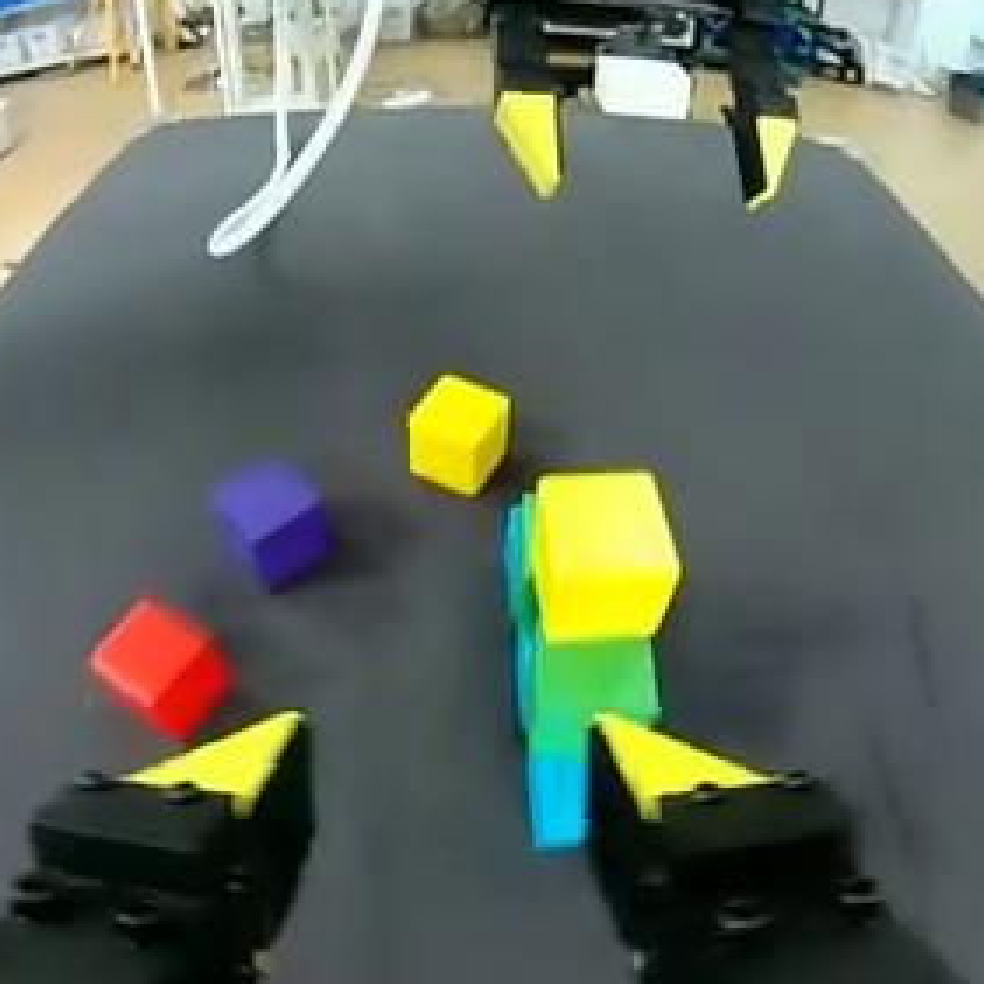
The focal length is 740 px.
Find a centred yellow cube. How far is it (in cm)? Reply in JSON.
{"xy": [604, 562], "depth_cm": 16.7}
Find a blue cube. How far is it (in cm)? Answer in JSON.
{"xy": [267, 502], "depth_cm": 25.3}
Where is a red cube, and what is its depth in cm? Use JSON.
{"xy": [159, 660], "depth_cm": 20.7}
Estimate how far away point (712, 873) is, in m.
0.069
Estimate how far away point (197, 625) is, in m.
0.251
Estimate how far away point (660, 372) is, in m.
0.355
